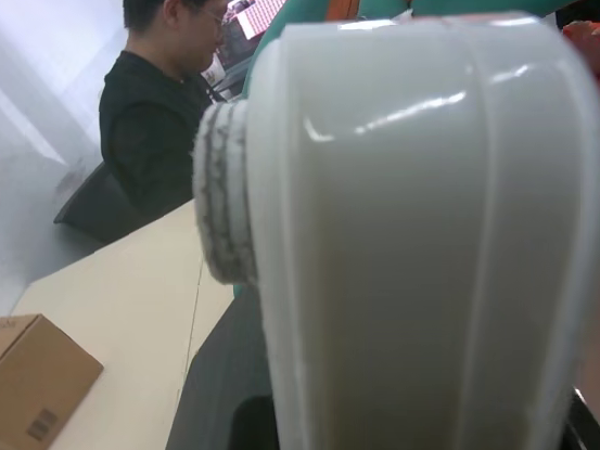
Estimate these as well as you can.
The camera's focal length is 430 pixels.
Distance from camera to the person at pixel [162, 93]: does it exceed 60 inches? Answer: no
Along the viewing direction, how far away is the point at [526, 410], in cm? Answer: 6.3
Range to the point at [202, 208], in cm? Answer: 6.4
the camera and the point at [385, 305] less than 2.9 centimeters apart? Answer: no
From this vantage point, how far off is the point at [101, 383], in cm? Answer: 47.4
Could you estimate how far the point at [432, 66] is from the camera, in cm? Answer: 5.8
